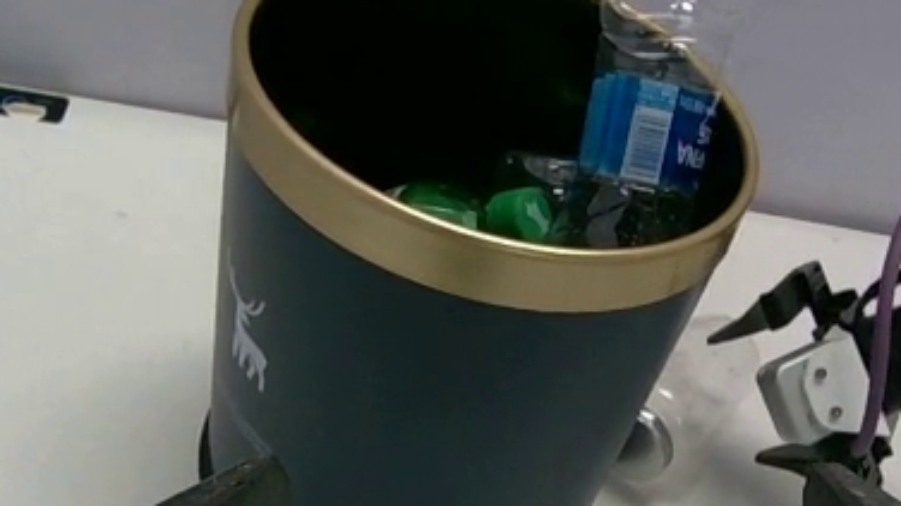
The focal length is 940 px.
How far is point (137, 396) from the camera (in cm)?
54.5
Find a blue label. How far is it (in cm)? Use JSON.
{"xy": [660, 94], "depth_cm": 40.1}
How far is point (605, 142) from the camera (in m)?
0.410
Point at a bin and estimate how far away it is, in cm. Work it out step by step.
Position in the image: (427, 418)
Endpoints: (219, 277), (695, 303)
Apparent span = sqrt((695 - 219)^2 + (303 - 277)^2) = 477 px
Real span: about 20.0 cm
Depth = focal length * real span / apparent span = 940 * 20.0 / 477 = 39.4 cm
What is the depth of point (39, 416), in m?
0.518
